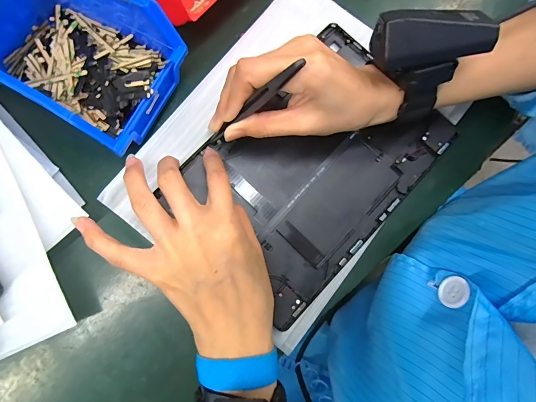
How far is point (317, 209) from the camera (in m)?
0.279
